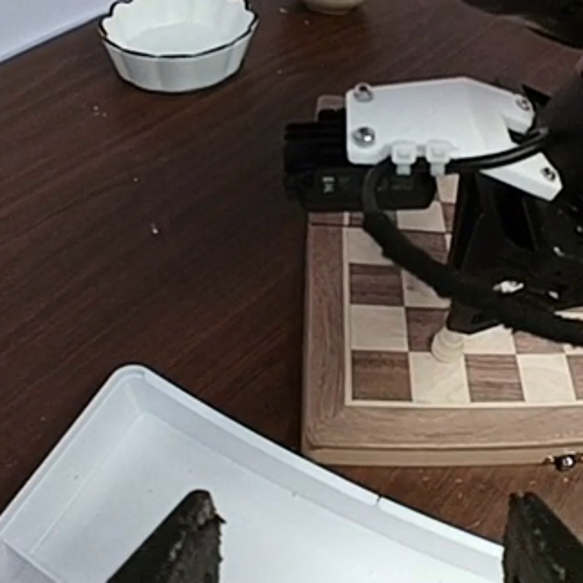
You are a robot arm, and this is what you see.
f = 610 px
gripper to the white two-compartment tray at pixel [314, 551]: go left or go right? left
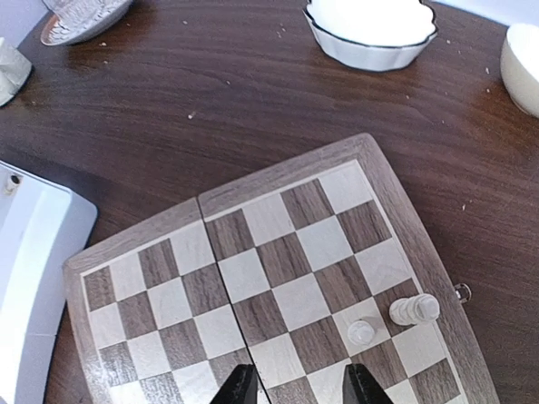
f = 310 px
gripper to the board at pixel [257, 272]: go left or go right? left
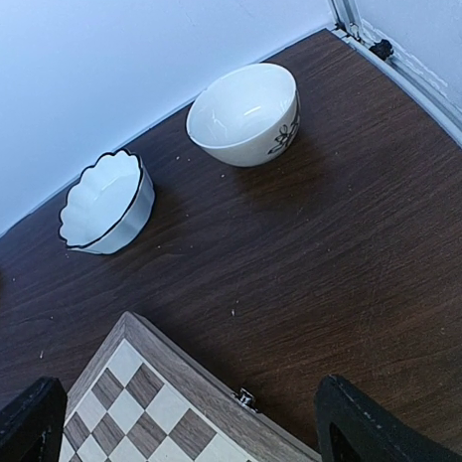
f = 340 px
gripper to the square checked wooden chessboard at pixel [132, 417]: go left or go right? left
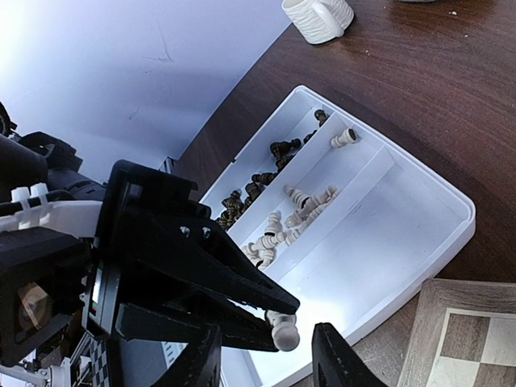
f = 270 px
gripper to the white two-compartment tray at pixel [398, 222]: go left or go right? right
